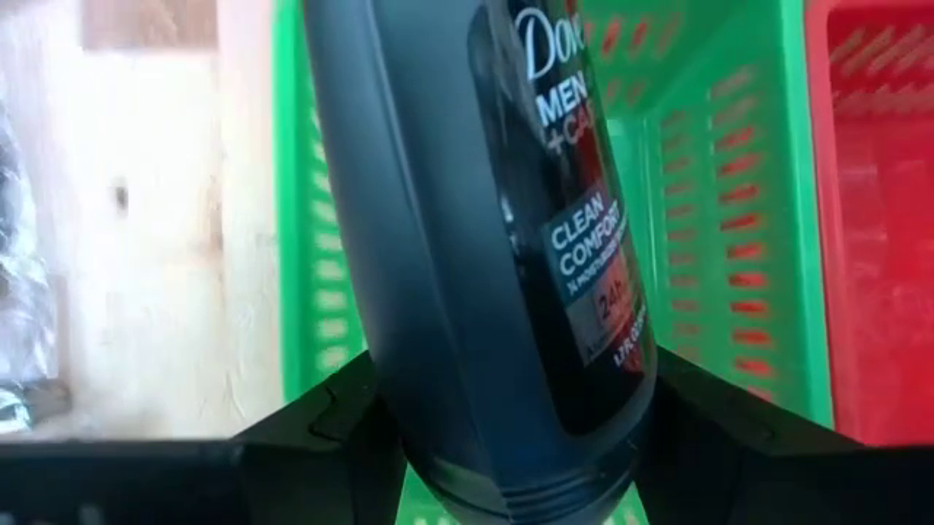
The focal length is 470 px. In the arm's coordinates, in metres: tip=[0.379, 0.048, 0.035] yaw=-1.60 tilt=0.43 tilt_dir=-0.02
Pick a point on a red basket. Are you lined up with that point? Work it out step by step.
Red basket: at (870, 35)
Spot straight below the gripper: (513, 346)
Error right in the image: about 0.086 m
Error up in the image: about 0.074 m
Image right, in the arm's axes = (cos(yaw), sin(yaw)) = (cos(-1.60), sin(-1.60)) = (-0.029, -1.000)
Image up, in the arm's axes = (-sin(yaw), cos(yaw)) = (1.000, -0.029)
Move = error right * image right + error up * image up = 0.086 * (-0.029, -1.000) + 0.074 * (1.000, -0.029) = (0.072, -0.088) m
New position = tip + move = (0.379, 0.048) + (0.072, -0.088) = (0.451, -0.040) m
Length of the move = sqrt(0.072^2 + (-0.088)^2) = 0.114 m
Lined up (within 0.02 m)? 0.114 >= 0.02, so no
